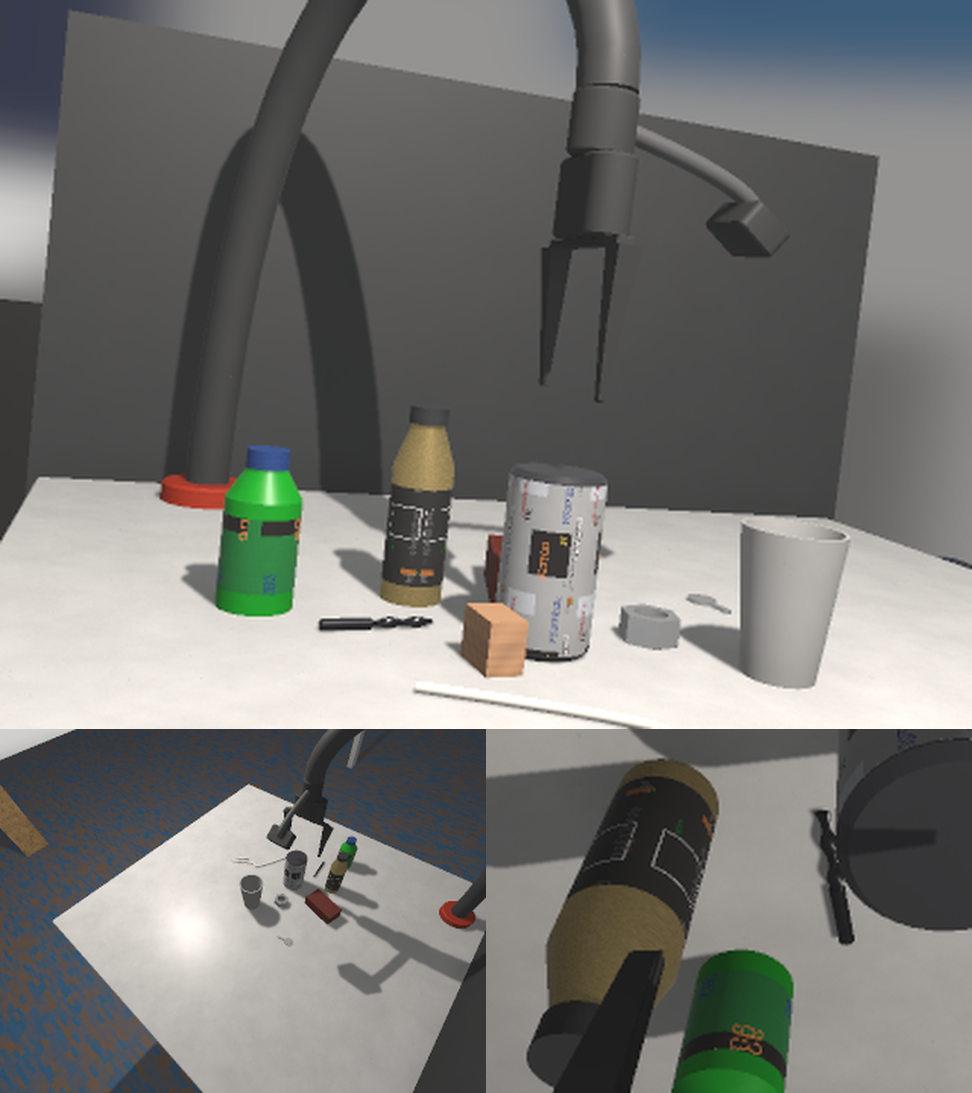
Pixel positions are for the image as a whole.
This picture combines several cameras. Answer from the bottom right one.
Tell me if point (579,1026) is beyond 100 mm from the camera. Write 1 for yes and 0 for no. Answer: 1
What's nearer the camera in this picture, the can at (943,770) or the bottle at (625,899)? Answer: the can
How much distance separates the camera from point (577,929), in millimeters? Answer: 263 mm
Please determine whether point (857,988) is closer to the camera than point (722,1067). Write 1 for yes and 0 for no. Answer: 0
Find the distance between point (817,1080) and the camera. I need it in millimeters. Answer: 478 mm
